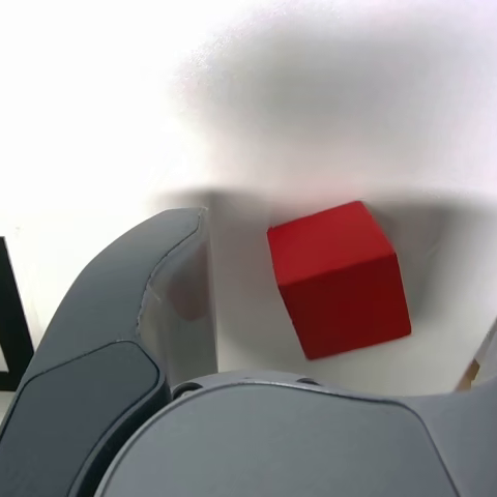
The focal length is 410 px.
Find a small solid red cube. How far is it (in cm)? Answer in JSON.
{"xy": [335, 266], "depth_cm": 13.3}
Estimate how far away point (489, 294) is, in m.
0.183
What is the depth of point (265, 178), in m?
0.158
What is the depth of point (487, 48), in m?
0.131
